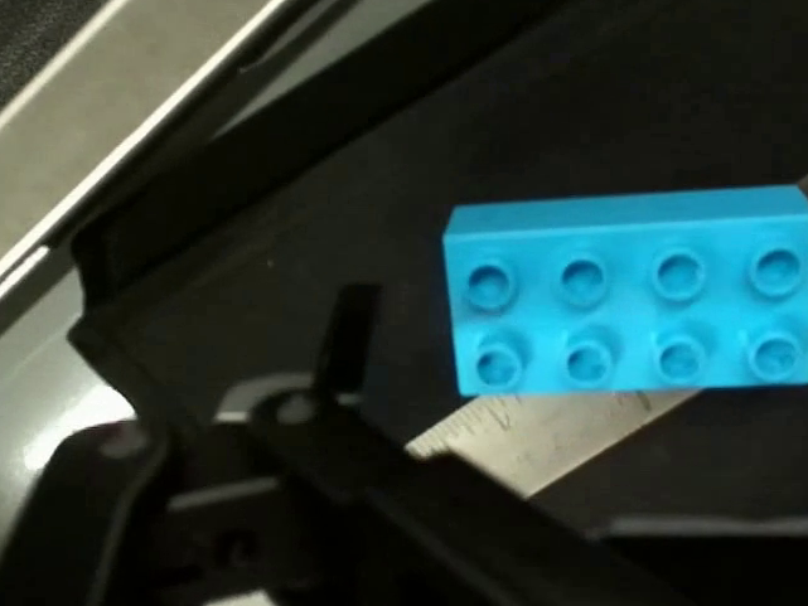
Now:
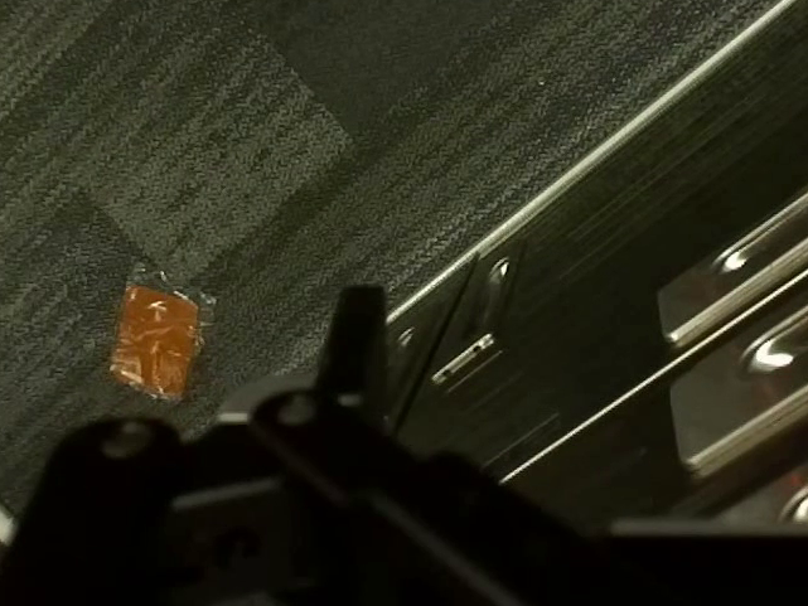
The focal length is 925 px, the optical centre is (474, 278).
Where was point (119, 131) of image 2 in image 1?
hidden
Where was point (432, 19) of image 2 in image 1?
hidden
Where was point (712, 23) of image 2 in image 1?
hidden
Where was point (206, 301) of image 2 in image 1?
hidden
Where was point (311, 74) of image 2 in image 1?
hidden
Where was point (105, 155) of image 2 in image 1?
hidden
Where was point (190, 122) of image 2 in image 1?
hidden
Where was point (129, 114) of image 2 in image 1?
hidden
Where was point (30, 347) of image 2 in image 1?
out of view
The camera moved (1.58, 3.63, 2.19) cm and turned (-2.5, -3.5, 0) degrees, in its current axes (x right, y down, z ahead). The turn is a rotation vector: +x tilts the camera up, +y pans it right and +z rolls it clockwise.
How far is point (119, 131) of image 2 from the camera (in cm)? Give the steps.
Match in image 1: hidden, so can't triangulate
Depth: about 112.4 cm
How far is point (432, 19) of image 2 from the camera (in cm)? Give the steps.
Match in image 1: hidden, so can't triangulate
Depth: about 103.2 cm
